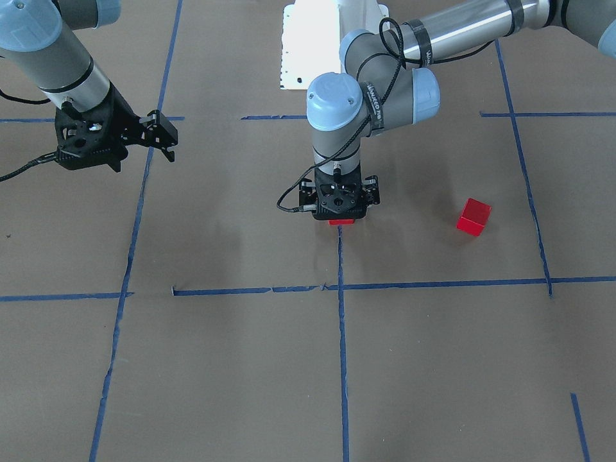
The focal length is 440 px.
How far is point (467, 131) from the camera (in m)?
1.002
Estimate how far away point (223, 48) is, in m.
1.068
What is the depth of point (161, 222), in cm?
87.7
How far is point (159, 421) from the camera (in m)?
0.730
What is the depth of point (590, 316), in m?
0.836
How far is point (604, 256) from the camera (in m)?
0.884
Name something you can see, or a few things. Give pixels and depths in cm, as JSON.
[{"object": "red block tilted", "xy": [473, 220], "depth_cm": 84.9}]
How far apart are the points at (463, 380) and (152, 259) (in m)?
0.619
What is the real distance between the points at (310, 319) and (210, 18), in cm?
80.5
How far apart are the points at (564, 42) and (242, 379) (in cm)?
108.9
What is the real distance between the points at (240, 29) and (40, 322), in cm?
77.5
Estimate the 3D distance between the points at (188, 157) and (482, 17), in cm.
63.5
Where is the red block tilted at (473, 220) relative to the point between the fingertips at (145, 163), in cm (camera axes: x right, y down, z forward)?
57.9, 9.4, 9.5
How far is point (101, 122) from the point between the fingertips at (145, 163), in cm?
17.0
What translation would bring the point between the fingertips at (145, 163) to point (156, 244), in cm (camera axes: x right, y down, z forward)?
-3.0, 14.0, 9.7
